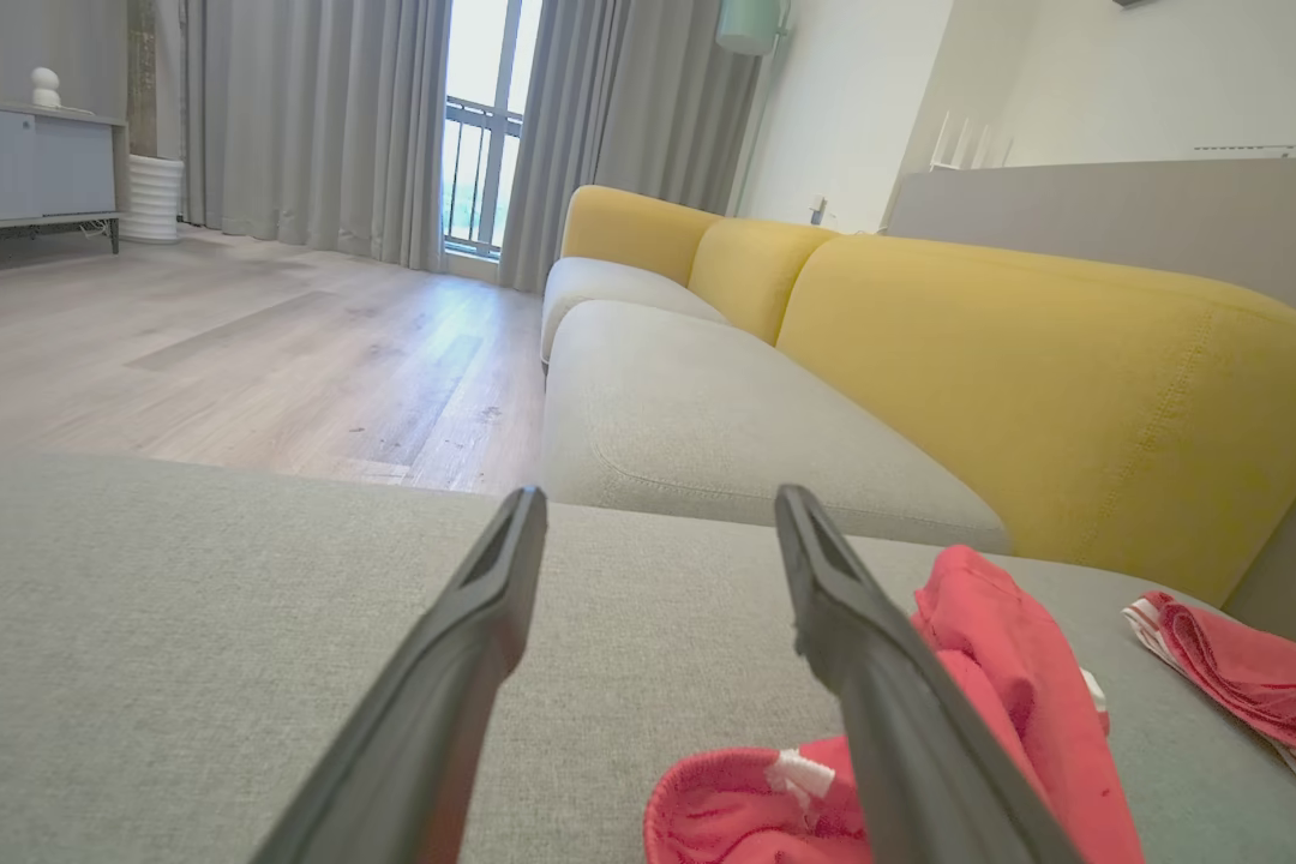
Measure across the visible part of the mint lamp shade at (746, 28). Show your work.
Physical span ~ 29.1 cm
Endpoints: (718, 28), (779, 28)
Apparent span = 779 - 718 = 61 px
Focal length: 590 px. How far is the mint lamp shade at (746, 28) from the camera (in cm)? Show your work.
Distance from the camera = focal length * physical span / apparent span = 590 * 29.1 / 61 = 281.5 cm
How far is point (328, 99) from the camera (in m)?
3.00
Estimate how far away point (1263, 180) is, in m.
0.81
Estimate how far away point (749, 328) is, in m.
1.86
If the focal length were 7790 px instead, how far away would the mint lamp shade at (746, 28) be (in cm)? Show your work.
Distance from the camera = focal length * physical span / apparent span = 7790 * 29.1 / 61 = 3716.2 cm
